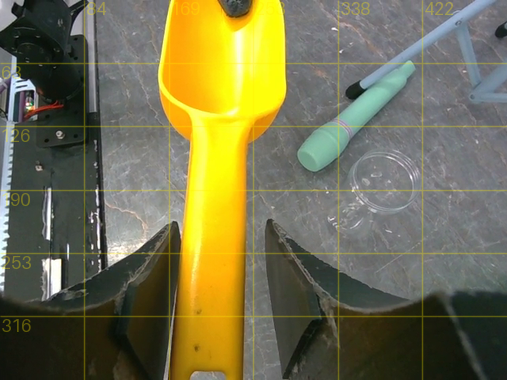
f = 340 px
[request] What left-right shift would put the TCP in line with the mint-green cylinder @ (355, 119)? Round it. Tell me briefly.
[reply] It's 7 inches to the right.
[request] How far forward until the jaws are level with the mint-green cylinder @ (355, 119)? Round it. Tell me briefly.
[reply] It's 11 inches.
